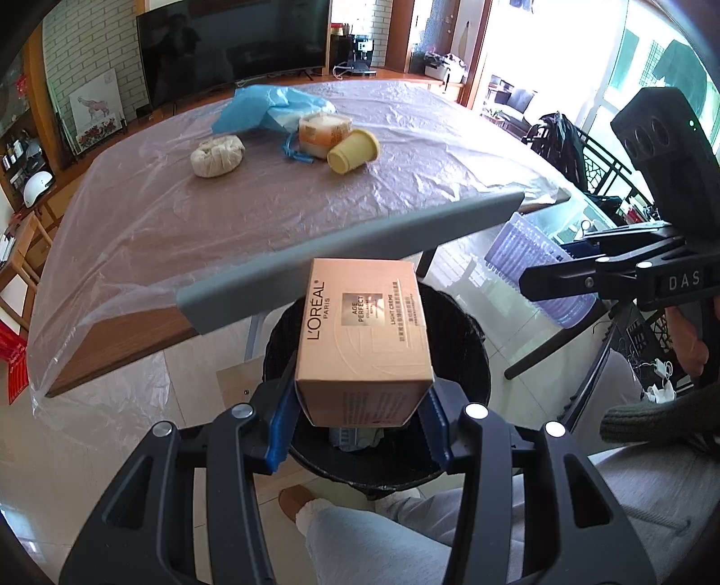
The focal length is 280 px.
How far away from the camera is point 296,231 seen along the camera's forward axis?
18.5cm

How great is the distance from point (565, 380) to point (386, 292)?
4.252 feet

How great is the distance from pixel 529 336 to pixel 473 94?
234.2cm

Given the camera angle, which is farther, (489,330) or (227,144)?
(489,330)

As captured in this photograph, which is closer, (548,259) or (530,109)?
(548,259)

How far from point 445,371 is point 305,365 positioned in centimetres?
29.0

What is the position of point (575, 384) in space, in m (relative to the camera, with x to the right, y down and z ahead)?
(0.991, 0.412, 0.912)

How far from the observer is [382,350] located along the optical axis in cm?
8.4

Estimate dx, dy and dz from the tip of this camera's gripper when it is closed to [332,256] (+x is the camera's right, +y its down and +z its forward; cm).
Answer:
(-1.4, -5.7, 2.9)

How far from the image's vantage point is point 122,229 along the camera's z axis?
175 millimetres

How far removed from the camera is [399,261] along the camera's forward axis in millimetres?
113

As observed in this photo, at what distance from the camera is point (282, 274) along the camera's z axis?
149 mm

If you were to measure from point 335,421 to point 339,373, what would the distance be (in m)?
0.039

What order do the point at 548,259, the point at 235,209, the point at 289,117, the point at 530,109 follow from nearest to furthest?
the point at 548,259 → the point at 235,209 → the point at 289,117 → the point at 530,109

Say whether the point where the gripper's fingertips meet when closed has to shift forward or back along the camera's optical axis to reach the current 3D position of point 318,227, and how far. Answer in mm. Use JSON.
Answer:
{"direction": "forward", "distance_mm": 57}

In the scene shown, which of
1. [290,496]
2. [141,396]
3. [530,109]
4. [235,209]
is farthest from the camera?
[530,109]

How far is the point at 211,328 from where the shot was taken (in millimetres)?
153

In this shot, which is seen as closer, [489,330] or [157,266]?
[157,266]

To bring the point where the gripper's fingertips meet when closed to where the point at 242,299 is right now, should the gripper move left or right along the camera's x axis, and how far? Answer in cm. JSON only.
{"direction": "left", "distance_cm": 6.5}

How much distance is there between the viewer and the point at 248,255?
0.552ft

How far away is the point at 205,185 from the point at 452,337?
31.2 cm

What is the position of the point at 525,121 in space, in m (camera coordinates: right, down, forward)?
(1.813, -1.861, 2.135)

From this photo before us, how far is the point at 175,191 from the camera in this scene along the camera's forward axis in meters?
0.205

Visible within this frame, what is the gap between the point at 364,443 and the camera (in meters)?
0.341

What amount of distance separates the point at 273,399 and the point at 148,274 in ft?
0.478

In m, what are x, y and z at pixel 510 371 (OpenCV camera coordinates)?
(0.595, 0.303, 0.929)

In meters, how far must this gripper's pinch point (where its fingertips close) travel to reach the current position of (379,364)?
0.052
